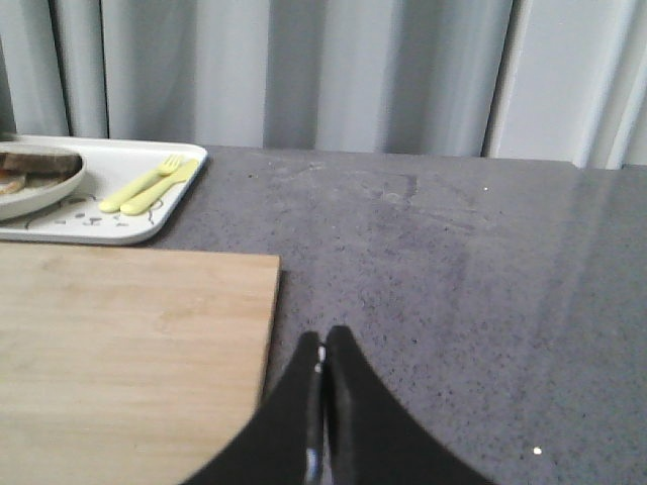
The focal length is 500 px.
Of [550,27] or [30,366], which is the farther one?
[550,27]

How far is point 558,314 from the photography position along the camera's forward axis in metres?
0.386

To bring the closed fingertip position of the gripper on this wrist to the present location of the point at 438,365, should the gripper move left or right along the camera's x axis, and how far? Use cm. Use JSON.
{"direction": "right", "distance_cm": 7.5}

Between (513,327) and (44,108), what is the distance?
661 millimetres

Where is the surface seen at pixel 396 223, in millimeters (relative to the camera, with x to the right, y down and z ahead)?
(79, -7, 517)

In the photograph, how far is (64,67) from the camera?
0.687 metres

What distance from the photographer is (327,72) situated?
69.1 cm

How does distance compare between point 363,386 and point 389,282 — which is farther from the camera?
point 389,282

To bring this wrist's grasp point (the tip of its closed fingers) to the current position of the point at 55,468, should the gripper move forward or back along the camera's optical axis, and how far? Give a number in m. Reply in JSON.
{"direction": "forward", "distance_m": 0.113}

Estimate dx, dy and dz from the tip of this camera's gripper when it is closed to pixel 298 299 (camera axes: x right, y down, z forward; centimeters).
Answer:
(-2.0, 2.1, 26.8)

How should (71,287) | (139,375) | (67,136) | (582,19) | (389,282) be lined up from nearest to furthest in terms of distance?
(139,375) → (71,287) → (389,282) → (582,19) → (67,136)

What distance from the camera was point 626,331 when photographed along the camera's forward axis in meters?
0.372

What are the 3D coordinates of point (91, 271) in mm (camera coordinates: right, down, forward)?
(-172, 30, 376)

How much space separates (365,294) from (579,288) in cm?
18.4

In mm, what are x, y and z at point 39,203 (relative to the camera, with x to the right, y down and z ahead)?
(-264, -26, 472)

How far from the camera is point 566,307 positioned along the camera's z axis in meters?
0.395

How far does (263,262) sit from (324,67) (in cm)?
38.6

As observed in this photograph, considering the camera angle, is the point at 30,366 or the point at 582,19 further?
the point at 582,19

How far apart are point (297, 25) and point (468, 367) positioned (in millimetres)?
510

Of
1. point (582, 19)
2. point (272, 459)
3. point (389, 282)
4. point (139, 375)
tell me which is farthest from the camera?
point (582, 19)

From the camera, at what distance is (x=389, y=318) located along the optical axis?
1.213 ft

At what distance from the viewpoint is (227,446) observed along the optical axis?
0.231ft

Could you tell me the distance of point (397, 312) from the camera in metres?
0.378

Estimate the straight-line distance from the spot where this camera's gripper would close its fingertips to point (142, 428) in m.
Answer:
0.176

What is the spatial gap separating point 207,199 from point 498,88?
1.428ft

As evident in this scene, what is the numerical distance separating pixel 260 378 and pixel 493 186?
17.56 inches

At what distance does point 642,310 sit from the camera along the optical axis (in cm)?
39.8
